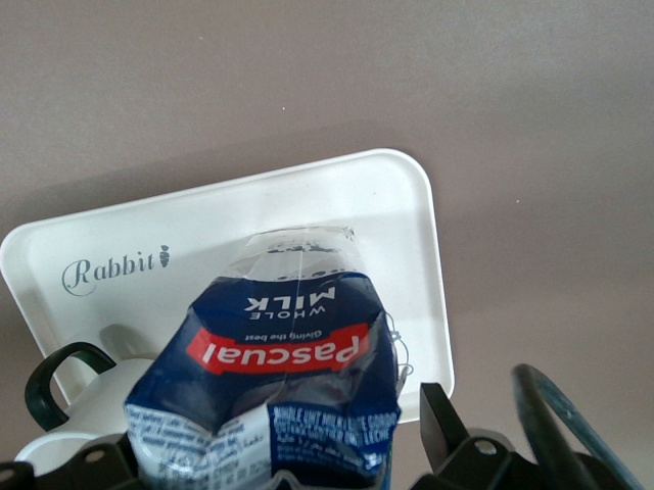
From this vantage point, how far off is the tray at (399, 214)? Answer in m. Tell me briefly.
Roughly 0.278 meters.
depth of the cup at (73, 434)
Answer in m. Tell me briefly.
The depth is 0.229 meters.
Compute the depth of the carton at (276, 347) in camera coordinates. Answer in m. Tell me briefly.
It's about 0.120 meters away.
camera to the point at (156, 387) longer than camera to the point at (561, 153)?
no
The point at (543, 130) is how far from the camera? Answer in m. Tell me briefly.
Its depth is about 0.265 meters.
